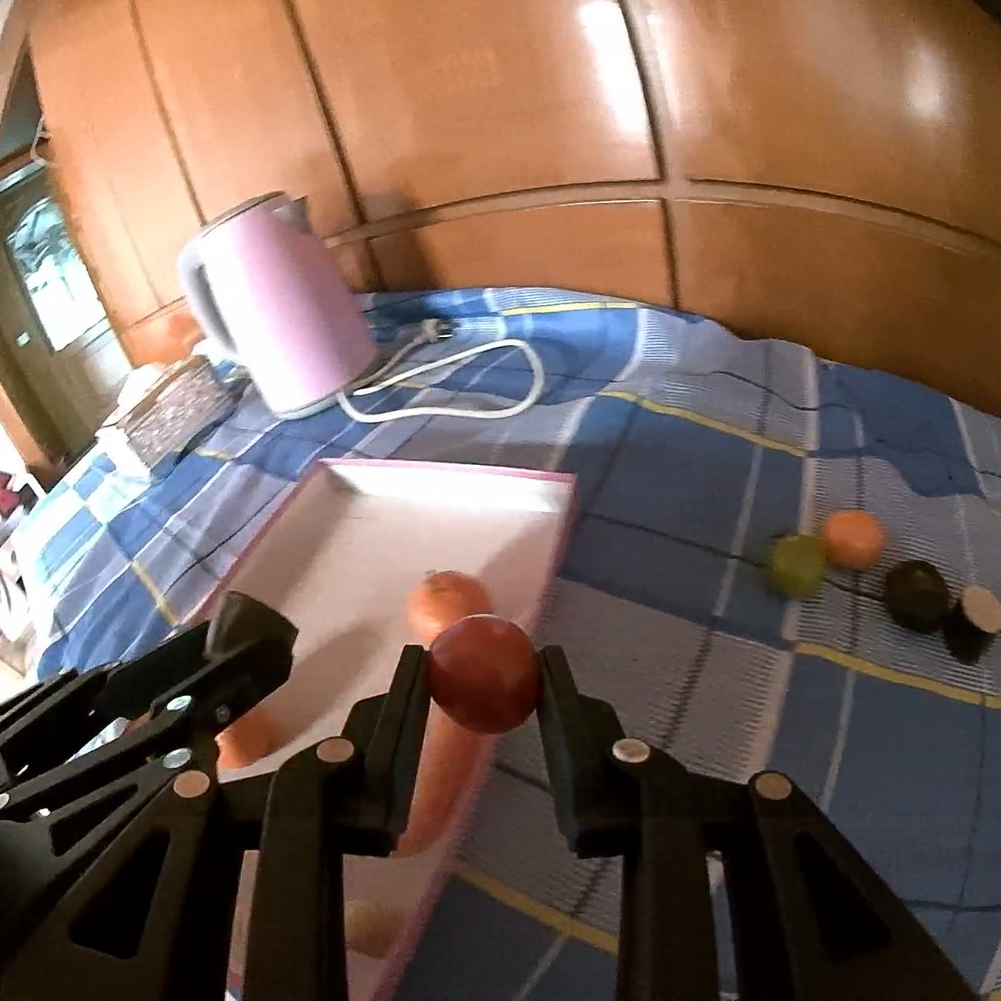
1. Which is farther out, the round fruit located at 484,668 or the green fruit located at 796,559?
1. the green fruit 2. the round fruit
1
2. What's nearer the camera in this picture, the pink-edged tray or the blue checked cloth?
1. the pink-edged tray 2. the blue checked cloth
2
